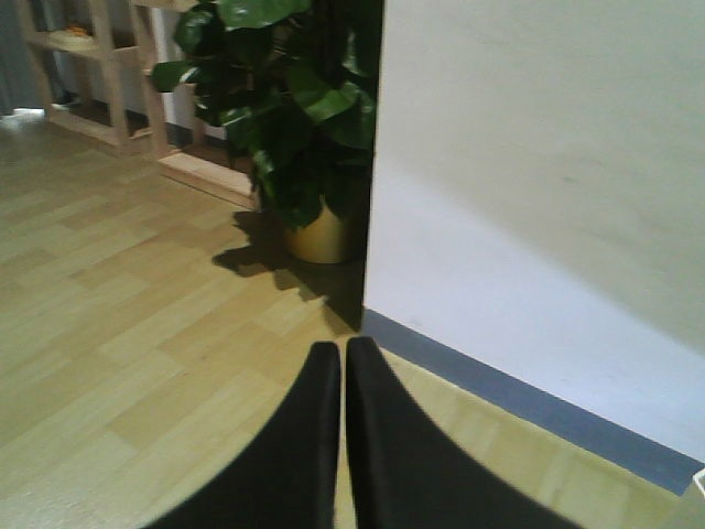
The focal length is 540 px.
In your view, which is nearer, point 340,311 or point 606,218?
point 606,218

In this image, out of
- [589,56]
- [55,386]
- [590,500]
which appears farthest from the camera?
[55,386]

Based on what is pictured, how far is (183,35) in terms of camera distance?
1.595 m

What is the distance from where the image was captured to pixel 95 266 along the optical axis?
1854mm

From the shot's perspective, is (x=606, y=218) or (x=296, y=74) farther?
(x=296, y=74)

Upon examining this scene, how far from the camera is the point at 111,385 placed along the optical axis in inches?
54.44

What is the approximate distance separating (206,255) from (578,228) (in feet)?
4.228

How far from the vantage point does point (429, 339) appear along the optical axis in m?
1.427

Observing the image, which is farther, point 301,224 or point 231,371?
point 301,224

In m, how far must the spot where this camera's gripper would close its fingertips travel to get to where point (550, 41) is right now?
1.009

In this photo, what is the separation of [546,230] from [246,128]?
828mm

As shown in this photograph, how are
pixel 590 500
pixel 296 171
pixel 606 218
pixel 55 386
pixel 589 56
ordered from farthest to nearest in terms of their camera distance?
pixel 296 171 > pixel 55 386 > pixel 590 500 > pixel 606 218 > pixel 589 56

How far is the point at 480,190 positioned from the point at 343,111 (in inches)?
15.91

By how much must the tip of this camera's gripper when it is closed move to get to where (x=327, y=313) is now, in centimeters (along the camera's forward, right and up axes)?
(155.4, -4.0, -18.9)

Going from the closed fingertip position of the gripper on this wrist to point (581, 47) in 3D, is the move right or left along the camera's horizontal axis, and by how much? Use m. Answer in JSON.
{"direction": "right", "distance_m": 0.416}

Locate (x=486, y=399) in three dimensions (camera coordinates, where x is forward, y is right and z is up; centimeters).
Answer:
(137.6, 36.5, -39.4)

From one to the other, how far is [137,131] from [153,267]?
1.185 metres

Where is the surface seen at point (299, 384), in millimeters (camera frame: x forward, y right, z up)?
(95, -7, -25)

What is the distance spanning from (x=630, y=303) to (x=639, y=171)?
269 millimetres

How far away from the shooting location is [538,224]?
1123 millimetres

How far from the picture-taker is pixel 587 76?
96.4 centimetres

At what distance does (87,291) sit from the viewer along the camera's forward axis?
1.728m

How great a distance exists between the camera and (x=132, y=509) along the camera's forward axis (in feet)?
3.575

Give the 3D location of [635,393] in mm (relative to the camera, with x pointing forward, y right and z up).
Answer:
(1149, 613, -316)

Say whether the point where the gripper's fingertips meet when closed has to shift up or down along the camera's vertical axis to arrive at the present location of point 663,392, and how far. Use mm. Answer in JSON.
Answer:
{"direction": "down", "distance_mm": 273}

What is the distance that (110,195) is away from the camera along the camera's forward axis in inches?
91.69

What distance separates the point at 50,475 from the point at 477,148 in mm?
1121
